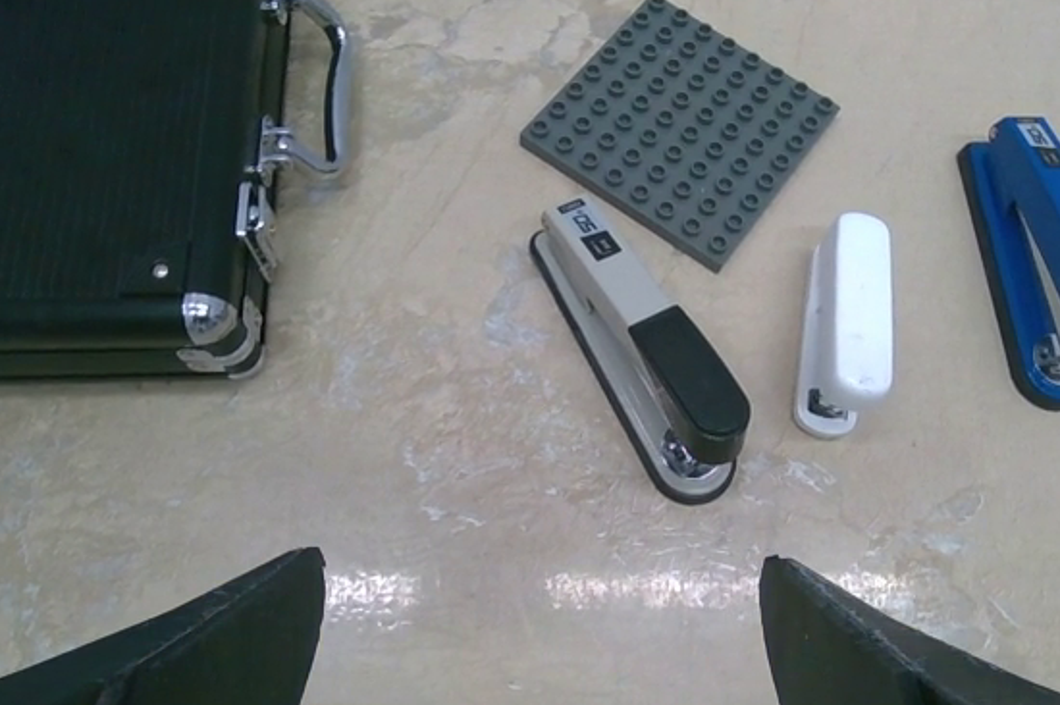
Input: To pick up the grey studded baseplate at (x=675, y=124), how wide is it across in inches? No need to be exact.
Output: 5
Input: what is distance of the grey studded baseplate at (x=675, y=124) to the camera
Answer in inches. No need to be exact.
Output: 16
